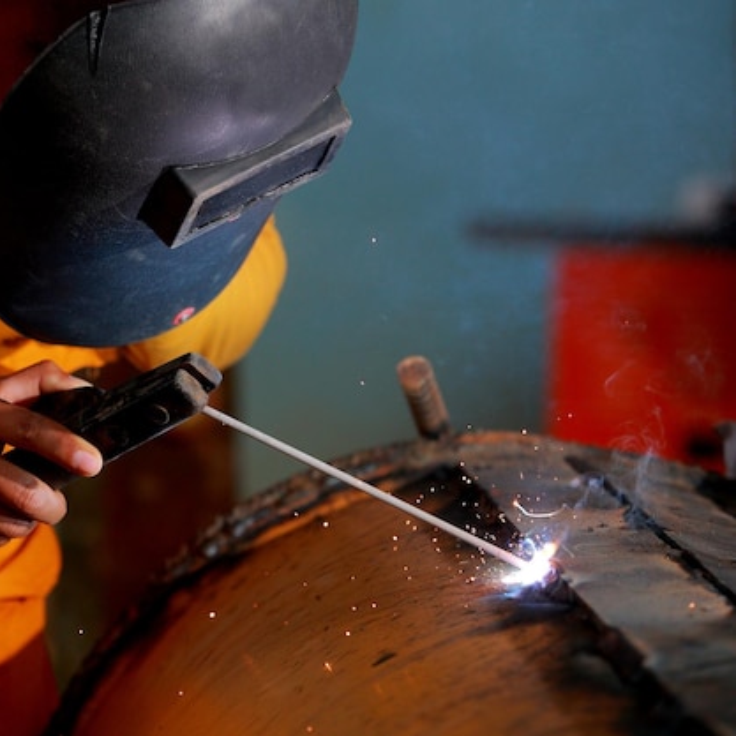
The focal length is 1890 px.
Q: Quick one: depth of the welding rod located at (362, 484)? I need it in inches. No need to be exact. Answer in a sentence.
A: Looking through the camera, the welding rod located at (362, 484) is about 56 inches away.
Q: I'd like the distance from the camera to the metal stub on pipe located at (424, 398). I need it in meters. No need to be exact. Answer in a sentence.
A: From the viewpoint of this photo, the metal stub on pipe located at (424, 398) is 1.67 meters away.
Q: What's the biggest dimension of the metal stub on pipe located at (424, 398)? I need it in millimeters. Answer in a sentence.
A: Tip to tip, the metal stub on pipe located at (424, 398) measures about 77 millimeters.
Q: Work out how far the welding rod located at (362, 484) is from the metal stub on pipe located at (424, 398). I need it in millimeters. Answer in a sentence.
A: A string stretched from the welding rod located at (362, 484) to the metal stub on pipe located at (424, 398) would measure 277 millimeters.
